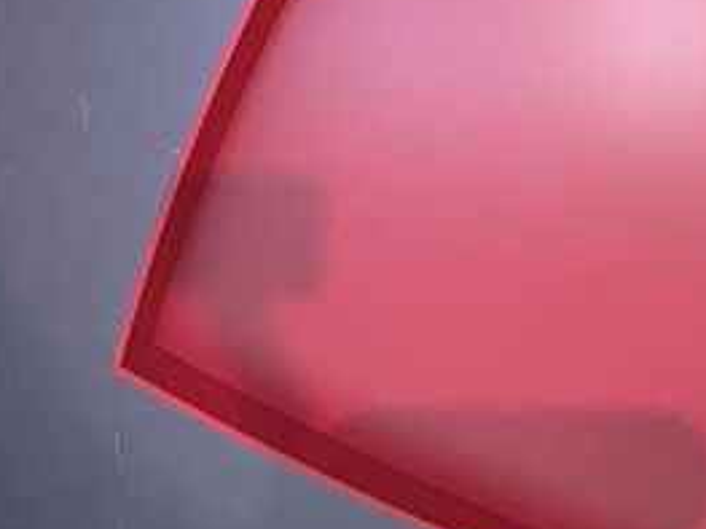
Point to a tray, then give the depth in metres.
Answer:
(650,159), 0.180 metres

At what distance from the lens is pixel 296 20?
0.632 ft

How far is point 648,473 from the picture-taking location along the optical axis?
20.2 centimetres

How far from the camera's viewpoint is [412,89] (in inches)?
7.49

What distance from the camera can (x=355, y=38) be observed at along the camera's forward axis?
7.49 inches

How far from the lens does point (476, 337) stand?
0.666ft
